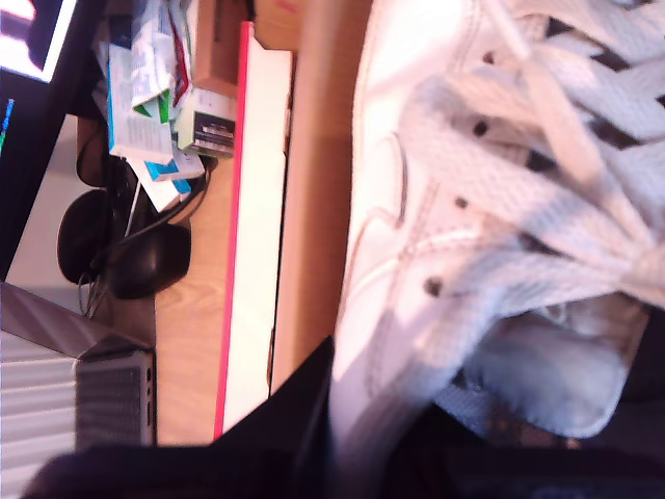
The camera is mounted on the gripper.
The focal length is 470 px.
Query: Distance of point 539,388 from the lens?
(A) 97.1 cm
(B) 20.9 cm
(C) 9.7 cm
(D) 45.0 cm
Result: (C)
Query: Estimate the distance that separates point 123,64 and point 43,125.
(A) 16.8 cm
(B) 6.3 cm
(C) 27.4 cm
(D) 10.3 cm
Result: (D)
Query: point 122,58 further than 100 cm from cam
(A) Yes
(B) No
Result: (B)
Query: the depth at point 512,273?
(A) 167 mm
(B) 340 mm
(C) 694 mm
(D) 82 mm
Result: (D)
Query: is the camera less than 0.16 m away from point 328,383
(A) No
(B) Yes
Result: (B)
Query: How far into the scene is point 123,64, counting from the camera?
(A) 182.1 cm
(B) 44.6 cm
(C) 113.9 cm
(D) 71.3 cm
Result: (B)
